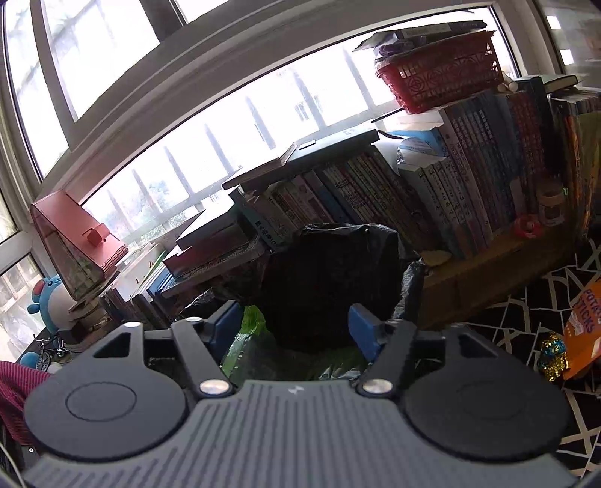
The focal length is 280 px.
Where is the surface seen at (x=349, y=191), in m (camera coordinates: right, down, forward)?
(0.076, -0.074, 0.406)

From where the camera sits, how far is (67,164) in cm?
48.4

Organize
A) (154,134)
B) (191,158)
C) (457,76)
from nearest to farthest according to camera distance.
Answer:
(457,76), (154,134), (191,158)

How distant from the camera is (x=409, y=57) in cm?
31.0

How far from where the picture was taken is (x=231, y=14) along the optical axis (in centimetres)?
35.5

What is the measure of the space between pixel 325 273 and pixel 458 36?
391mm

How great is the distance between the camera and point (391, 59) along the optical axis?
314mm

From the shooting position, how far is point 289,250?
332 millimetres

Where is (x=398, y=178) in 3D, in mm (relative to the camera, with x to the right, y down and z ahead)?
(148, -93, 389)

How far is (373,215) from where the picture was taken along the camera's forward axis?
41.7 centimetres

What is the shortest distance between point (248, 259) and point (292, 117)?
0.313 metres

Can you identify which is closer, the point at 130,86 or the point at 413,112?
the point at 413,112

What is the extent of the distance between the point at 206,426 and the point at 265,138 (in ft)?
1.877

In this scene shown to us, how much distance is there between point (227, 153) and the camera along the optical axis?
1.905 ft

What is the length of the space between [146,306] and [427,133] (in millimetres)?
532

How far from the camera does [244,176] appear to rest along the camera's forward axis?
367 mm

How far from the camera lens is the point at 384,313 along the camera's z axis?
0.271 meters

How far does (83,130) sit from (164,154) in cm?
21.5

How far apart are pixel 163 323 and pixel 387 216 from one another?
0.432 metres

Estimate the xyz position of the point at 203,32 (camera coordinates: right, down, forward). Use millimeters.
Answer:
(-168, -367, 370)

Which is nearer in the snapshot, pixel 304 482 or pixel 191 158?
pixel 304 482

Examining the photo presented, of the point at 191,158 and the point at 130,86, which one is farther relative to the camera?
the point at 191,158

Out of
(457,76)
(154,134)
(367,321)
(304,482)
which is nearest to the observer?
(304,482)
